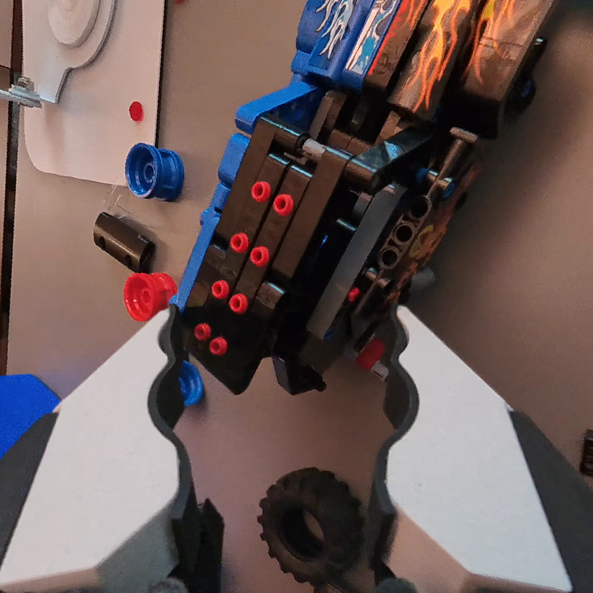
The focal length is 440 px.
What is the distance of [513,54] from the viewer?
130mm

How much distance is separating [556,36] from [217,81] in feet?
0.533

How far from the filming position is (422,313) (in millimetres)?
193

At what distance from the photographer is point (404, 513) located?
0.214 ft

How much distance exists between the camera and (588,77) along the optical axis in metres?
0.160

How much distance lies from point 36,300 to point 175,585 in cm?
41.2

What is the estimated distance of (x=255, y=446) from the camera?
252 mm

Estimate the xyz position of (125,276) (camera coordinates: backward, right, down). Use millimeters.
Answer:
(-317, -123, -10)

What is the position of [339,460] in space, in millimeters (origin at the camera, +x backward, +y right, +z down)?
(-219, 22, 88)

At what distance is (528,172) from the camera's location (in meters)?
0.170

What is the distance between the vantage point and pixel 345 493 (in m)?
0.211

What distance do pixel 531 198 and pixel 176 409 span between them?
146mm

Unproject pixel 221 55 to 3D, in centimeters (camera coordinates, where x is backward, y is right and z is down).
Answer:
(-25.3, -4.0, -12.4)

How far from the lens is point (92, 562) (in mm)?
57

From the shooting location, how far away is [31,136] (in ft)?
1.221
